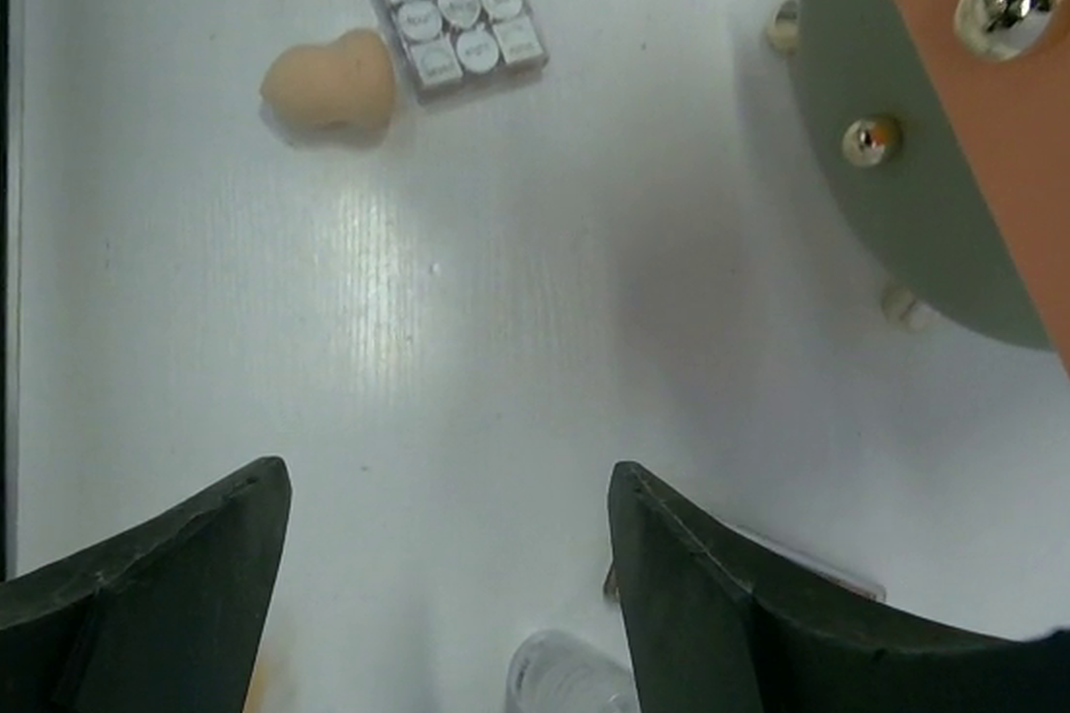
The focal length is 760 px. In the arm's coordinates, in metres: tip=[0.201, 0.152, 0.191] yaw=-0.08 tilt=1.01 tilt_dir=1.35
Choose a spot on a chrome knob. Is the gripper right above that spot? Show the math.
Chrome knob: pixel (1007, 8)
Spot straight below the gripper: (367, 477)
Gap right in the image ≈ 0.115 m
Gap up in the image ≈ 0.100 m
Image right, in the arm's axes = (cos(yaw), sin(yaw)) = (cos(-0.08), sin(-0.08)) = (0.997, -0.080)
Image up, in the arm's axes = (-sin(yaw), cos(yaw)) = (0.080, 0.997)
Move = gap right × image right + gap up × image up = 0.115 × (0.997, -0.080) + 0.100 × (0.080, 0.997) = (0.123, 0.091) m
Target = tip + move = (0.201, 0.152) + (0.123, 0.091) = (0.324, 0.243) m
Length of the move = √(0.123² + 0.091²) = 0.153 m
Lined up (within 0.02 m)? 0.153 ≥ 0.02, so no
